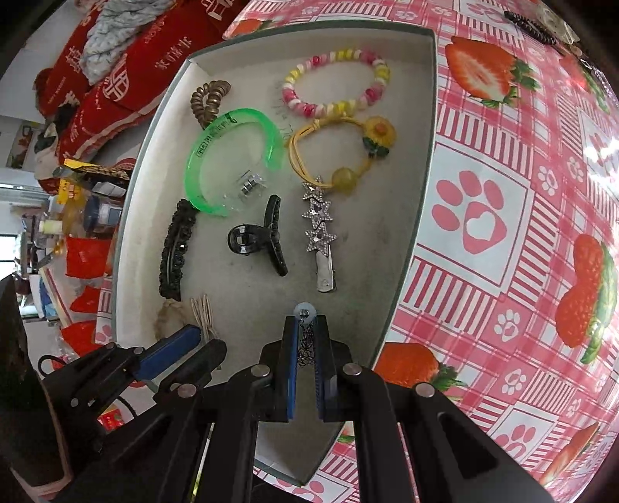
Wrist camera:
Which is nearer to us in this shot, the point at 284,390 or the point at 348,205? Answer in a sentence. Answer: Measured from the camera, the closer of the point at 284,390 and the point at 348,205 is the point at 284,390.
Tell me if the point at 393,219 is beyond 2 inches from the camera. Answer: Yes
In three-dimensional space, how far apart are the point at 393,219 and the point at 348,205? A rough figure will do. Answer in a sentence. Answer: The point at 348,205 lies at a distance from the point at 393,219 of about 1 inch.
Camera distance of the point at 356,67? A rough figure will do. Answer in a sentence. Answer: The distance from the camera to the point at 356,67 is 5 inches.
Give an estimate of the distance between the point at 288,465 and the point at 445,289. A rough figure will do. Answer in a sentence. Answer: Measured point to point, the point at 288,465 and the point at 445,289 are 6 inches apart.
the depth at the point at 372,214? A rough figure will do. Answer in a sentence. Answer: The image puts the point at 372,214 at a depth of 5 inches.
